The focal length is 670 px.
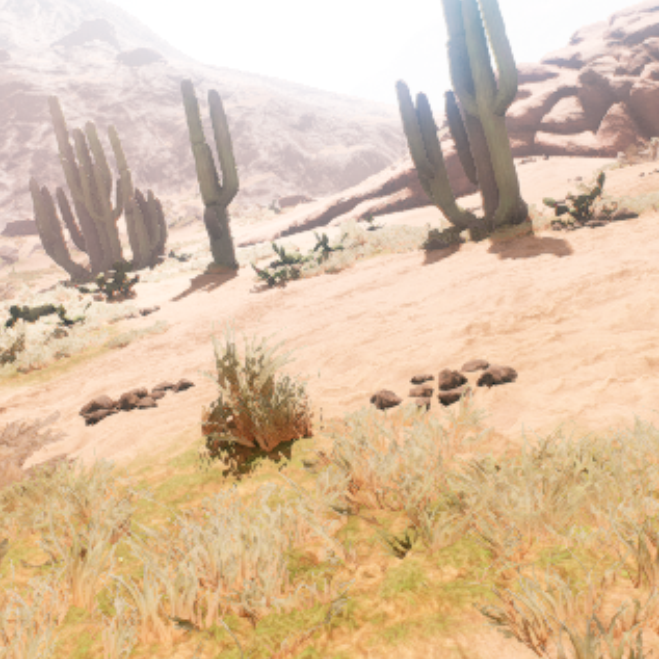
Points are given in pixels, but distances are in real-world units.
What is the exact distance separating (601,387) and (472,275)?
3373mm

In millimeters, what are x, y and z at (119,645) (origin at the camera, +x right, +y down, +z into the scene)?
(-512, 751, 1700)

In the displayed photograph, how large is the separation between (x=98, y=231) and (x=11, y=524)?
1770cm

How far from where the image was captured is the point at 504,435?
2.57 metres

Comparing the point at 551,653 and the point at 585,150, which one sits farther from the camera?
the point at 585,150

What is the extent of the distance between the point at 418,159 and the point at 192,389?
18.5 feet

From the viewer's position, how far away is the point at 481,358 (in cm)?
355

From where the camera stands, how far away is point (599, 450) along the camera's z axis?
6.99 ft

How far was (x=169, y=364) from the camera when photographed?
528cm

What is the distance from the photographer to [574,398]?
2.72 m

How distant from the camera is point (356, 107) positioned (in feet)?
236

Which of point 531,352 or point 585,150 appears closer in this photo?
point 531,352

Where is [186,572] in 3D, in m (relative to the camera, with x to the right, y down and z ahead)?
(-0.39, 0.64, 1.88)

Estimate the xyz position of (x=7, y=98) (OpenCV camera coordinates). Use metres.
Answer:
(-27.71, -19.95, 54.13)

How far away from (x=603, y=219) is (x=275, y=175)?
41307mm

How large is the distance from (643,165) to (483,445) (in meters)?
13.3

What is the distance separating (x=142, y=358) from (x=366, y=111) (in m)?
69.8

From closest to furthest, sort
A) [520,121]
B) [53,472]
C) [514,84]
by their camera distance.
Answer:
[53,472] < [514,84] < [520,121]

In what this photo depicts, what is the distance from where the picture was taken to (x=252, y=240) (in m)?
17.7

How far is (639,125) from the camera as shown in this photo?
17453 mm

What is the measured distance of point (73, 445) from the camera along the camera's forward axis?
12.4 ft

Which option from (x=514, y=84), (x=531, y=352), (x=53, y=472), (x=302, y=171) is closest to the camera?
(x=53, y=472)
